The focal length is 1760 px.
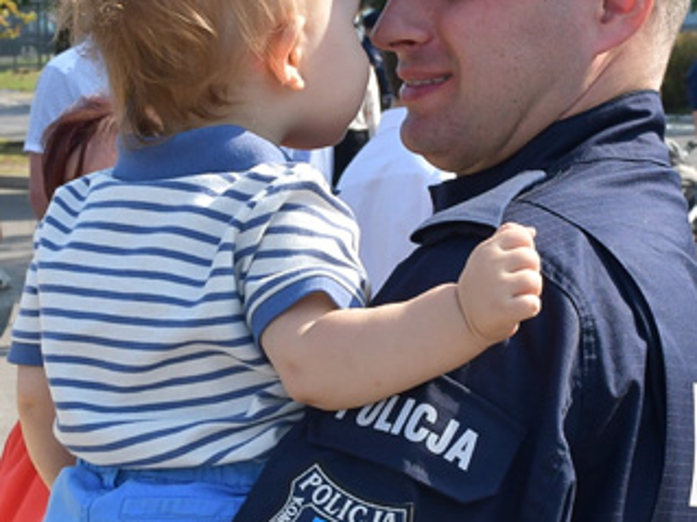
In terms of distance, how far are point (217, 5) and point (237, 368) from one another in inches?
16.5

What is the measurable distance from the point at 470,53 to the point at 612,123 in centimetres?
16

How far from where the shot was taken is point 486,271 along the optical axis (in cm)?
153

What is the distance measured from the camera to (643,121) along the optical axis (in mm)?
1851

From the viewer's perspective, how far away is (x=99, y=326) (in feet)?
6.22

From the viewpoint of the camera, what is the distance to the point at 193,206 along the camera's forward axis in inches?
74.7

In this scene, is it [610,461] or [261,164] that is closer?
[610,461]

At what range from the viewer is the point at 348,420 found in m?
1.62

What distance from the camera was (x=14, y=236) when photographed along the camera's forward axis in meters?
17.5

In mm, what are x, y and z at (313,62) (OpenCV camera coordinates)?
(-41, -233, 2056)

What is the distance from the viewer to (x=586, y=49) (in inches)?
71.7

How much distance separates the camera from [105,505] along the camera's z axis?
183 centimetres

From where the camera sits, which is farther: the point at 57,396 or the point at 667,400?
the point at 57,396

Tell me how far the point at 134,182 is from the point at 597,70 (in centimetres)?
53

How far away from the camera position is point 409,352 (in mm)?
1602

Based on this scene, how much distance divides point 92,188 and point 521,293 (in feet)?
2.30

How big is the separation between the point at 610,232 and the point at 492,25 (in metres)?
0.28

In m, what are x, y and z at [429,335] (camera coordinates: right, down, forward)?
(0.07, 0.07, 1.59)

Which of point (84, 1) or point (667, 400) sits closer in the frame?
point (667, 400)

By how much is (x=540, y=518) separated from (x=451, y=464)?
0.09m

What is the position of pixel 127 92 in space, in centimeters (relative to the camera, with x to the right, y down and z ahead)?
(-25, -19, 202)
